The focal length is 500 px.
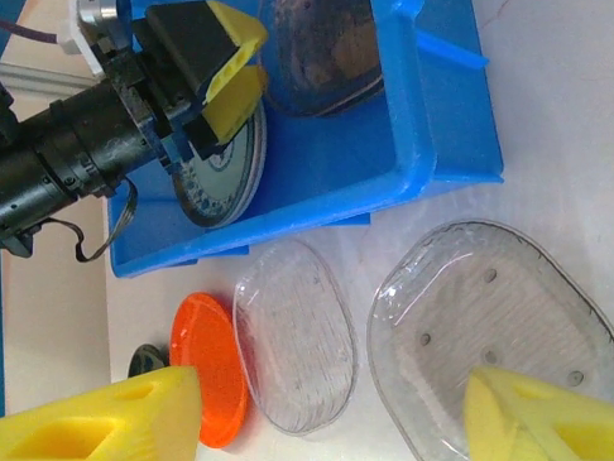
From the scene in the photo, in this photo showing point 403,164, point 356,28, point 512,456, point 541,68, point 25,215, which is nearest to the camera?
point 512,456

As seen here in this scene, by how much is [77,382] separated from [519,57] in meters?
0.79

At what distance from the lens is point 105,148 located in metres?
0.29

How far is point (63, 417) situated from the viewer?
7.4 cm

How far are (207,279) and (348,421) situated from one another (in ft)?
0.74

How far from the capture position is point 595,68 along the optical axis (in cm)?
22.9

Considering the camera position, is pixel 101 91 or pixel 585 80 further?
pixel 101 91

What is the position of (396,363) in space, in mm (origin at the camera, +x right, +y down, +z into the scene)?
(59, 88, 330)

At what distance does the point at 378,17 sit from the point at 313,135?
0.587ft

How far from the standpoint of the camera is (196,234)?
0.51 m

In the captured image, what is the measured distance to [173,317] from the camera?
0.59 meters

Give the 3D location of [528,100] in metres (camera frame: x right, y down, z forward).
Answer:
(0.117, -0.069, 0.255)

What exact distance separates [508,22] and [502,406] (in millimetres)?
247

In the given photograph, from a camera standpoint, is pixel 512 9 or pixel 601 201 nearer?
pixel 601 201

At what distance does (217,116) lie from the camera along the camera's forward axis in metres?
0.36

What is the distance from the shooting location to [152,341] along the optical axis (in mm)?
643

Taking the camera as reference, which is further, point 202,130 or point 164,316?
point 164,316

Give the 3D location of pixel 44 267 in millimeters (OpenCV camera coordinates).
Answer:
(-408, 57, 787)

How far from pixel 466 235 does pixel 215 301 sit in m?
0.28

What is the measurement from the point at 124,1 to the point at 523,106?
0.26 m

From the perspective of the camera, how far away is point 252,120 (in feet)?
1.31

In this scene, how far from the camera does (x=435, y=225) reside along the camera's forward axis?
30.3 cm

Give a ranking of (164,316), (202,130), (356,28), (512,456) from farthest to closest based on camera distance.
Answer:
1. (164,316)
2. (202,130)
3. (356,28)
4. (512,456)
